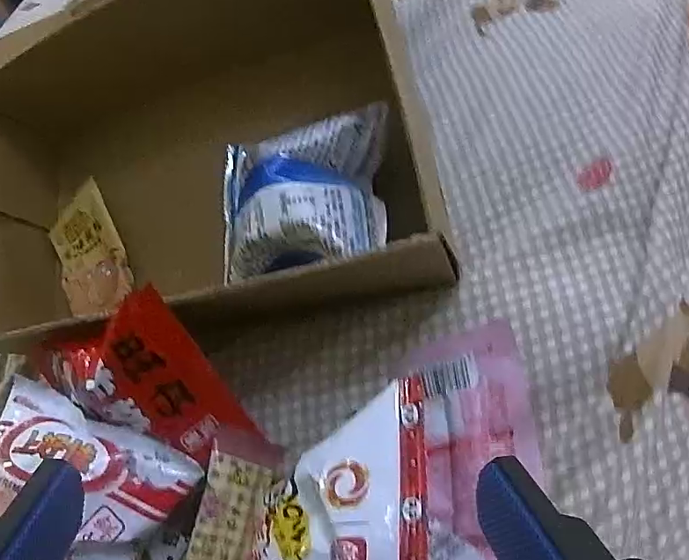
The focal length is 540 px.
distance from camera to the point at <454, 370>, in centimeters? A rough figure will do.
Somewhere near 24 cm.
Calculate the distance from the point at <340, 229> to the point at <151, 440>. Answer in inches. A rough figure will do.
Roughly 5 in in a straight line.
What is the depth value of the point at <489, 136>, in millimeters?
Its depth is about 301 mm.
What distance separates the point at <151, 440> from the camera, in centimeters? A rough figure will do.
Around 22 cm.
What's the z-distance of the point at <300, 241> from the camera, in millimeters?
The camera is 254 mm from the point at <300, 241>.
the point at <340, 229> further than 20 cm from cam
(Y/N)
Y.
